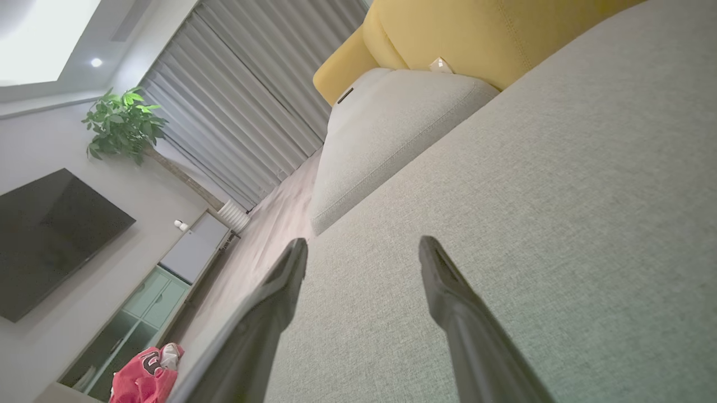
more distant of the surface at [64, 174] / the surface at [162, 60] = surface at [162, 60]
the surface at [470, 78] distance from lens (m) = 0.64
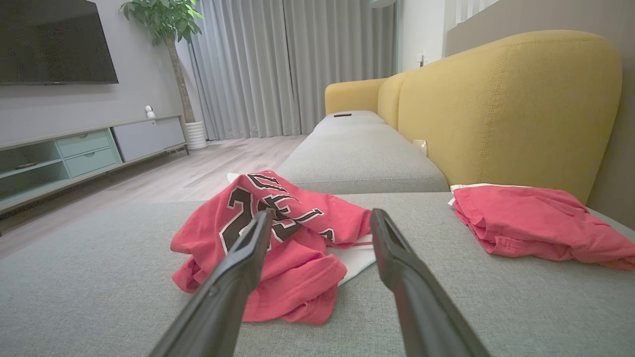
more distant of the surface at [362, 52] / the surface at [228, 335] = surface at [362, 52]
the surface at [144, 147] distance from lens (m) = 2.40
